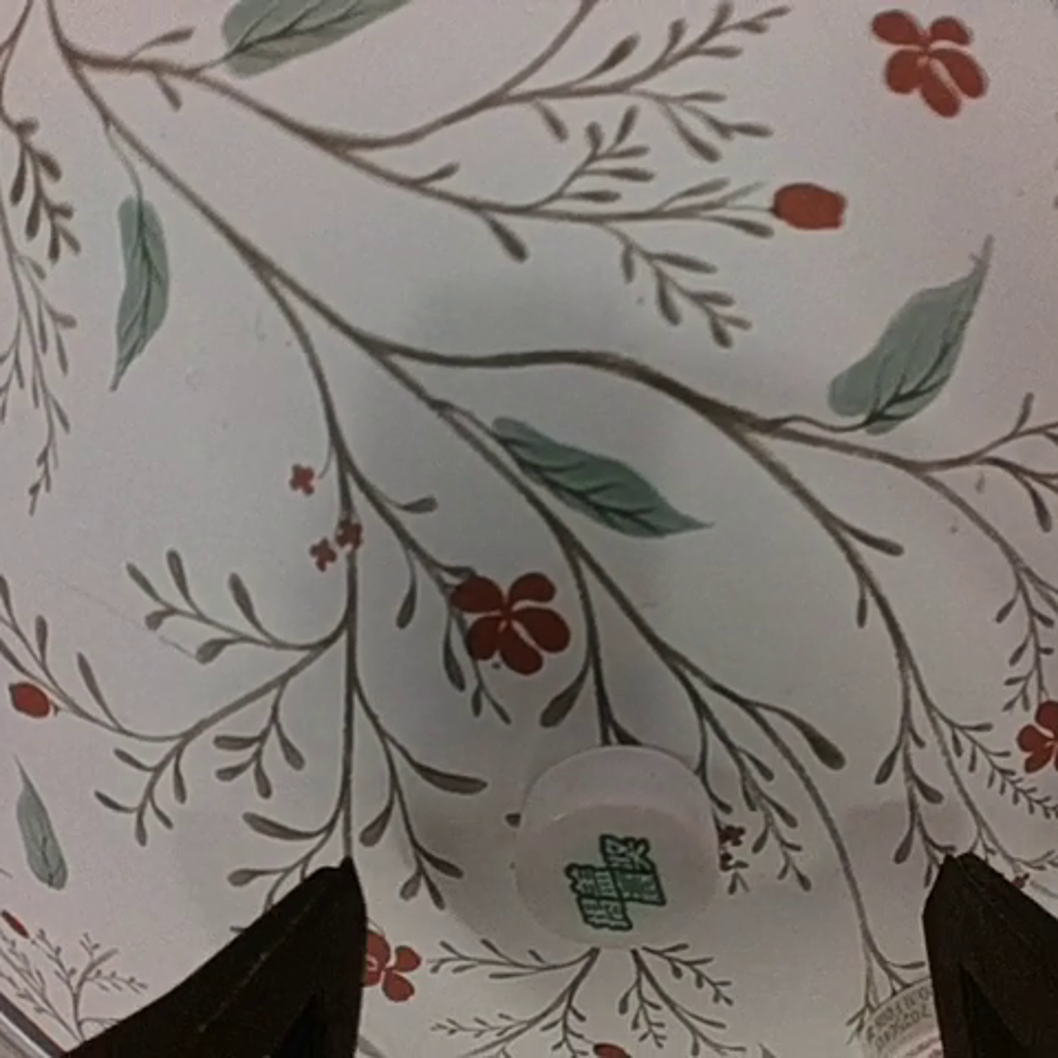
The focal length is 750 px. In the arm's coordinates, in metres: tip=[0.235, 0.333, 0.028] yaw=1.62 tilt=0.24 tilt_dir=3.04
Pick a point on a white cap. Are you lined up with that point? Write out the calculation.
White cap: at (616, 847)
Where the gripper would land: (644, 894)
Gap right in the image ≈ -0.004 m
Gap up in the image ≈ 0.008 m
Image right, in the arm's axes = (cos(yaw), sin(yaw)) = (cos(1.62), sin(1.62)) = (-0.049, 0.999)
Image up, in the arm's axes = (-sin(yaw), cos(yaw)) = (-0.999, -0.049)
Move = gap right × image right + gap up × image up = -0.004 × (-0.049, 0.999) + 0.008 × (-0.999, -0.049) = (-0.008, -0.004) m
Goal = tip + move = (0.235, 0.333) + (-0.008, -0.004) = (0.227, 0.329) m
Length of the move = √((-0.008)² + (-0.004)²) = 0.009 m
Lined up (within 0.02 m)? 0.009 < 0.02, so yes
